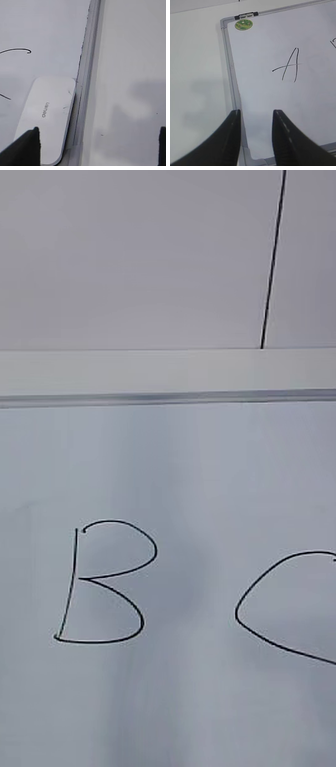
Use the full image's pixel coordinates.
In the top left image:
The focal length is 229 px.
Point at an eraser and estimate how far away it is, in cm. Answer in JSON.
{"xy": [47, 119], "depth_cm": 29.5}
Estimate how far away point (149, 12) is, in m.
0.481
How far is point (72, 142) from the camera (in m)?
0.306
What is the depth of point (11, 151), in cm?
9.3
